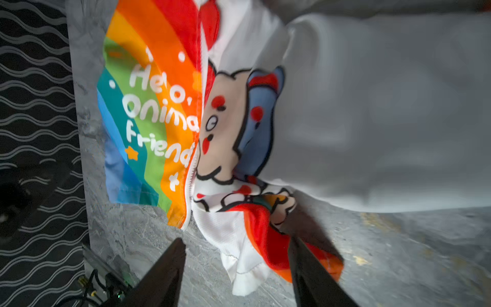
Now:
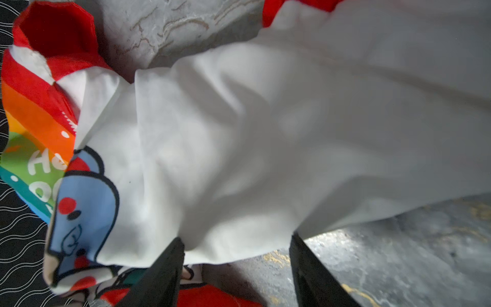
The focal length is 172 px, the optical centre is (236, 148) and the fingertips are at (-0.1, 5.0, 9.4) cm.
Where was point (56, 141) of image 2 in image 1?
[169, 60]
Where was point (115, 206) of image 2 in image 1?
[270, 132]
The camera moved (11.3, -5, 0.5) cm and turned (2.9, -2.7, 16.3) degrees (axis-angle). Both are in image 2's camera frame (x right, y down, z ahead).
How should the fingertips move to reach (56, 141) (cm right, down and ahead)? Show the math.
In image 1: (169, 60)
Lens distortion: small
With the camera's turn undone = (169, 60) rotated by (-2.9, 2.7, -16.3) degrees = (160, 92)
Disparity in x = 160 - 56 = 104 px
Pixels from centre = 160 - 236 = -76 px
Depth = (focal length * move right - pixels from centre * move ahead) / disparity = (172 * 11.3 - (-76) * 0.5) / 104 = (1943.6 - (-38)) / 104 = 1981.6 / 104 = 19.1 cm
Right of the camera = (x - centre x) * depth / focal length = (56 - 236) * 19.1 / 172 = -20.0 cm
Down from the camera = (y - centre y) * depth / focal length = (141 - 148) * 19.1 / 172 = -0.8 cm
Offset = (right, down, depth) - fingertips = (-20.0, -0.8, 19.1) - (-0.1, 5.0, 9.4) = (-19.9, -5.8, 9.7) cm
Would the fingertips close on that exact spot? no
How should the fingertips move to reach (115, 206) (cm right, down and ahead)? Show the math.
In image 1: (270, 132)
Lens distortion: small
With the camera's turn undone = (270, 132) rotated by (-2.9, 2.7, -16.3) degrees = (274, 130)
Disparity in x = 274 - 115 = 159 px
Pixels from centre = 274 - 236 = 38 px
Depth = (focal length * move right - pixels from centre * move ahead) / disparity = (172 * 11.3 - 38 * 0.5) / 159 = (1943.6 - 19) / 159 = 1924.6 / 159 = 12.1 cm
Right of the camera ≈ -8.5 cm
Down from the camera ≈ 3.8 cm
Offset = (right, down, depth) - fingertips = (-8.5, 3.8, 12.1) - (-0.1, 5.0, 9.4) = (-8.4, -1.2, 2.7) cm
Would the fingertips close on that exact spot? no
